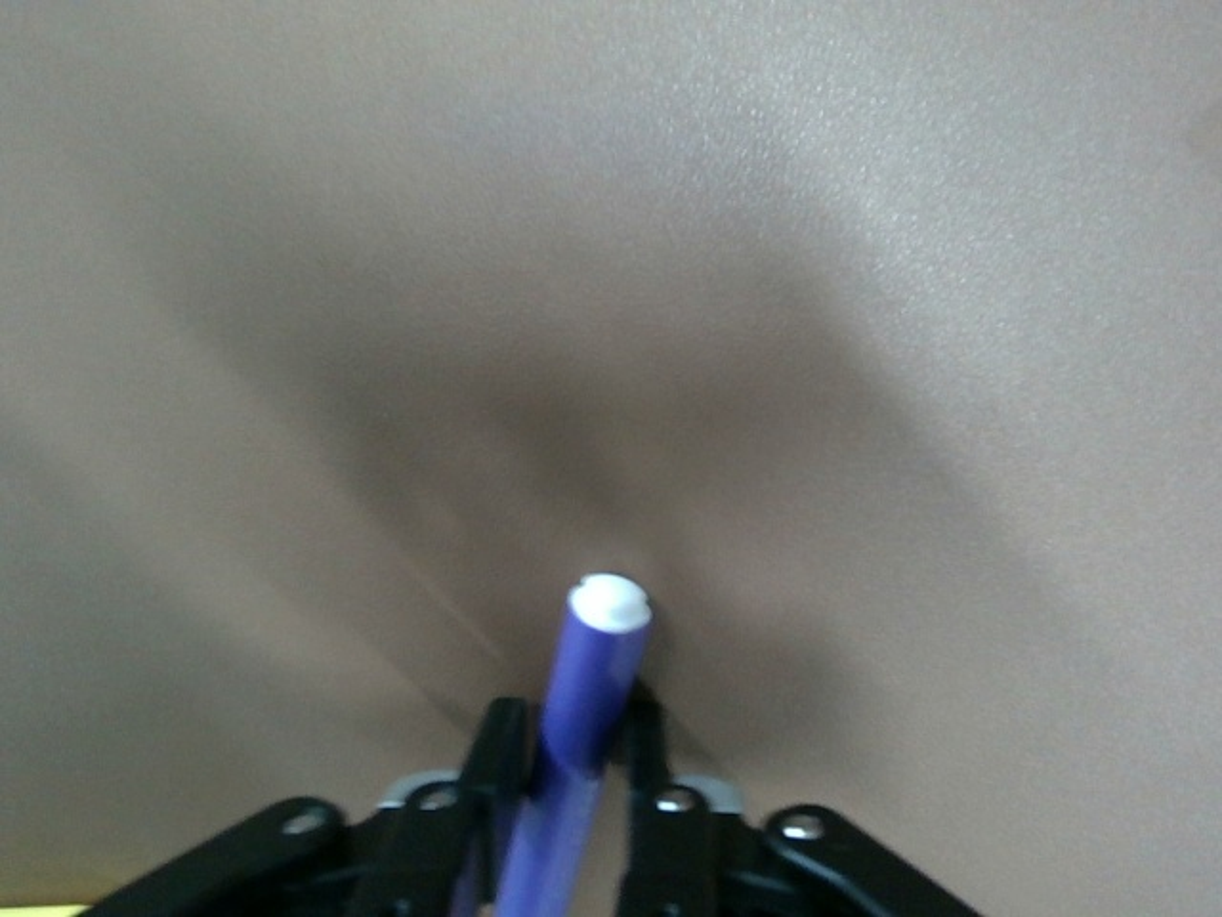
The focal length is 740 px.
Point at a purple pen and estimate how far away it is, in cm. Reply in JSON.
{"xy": [600, 650], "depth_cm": 13.8}
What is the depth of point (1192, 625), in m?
0.134
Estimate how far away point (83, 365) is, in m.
0.146
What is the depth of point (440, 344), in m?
0.136
